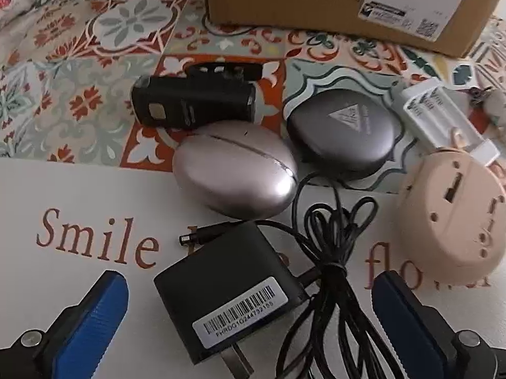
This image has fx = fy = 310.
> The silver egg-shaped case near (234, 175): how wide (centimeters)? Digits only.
6.2
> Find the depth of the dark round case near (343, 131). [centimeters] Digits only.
15.6
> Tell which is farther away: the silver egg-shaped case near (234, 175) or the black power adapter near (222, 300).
silver egg-shaped case
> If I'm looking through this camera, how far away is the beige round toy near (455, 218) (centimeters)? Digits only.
12.8
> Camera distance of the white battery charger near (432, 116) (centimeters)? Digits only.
18.7
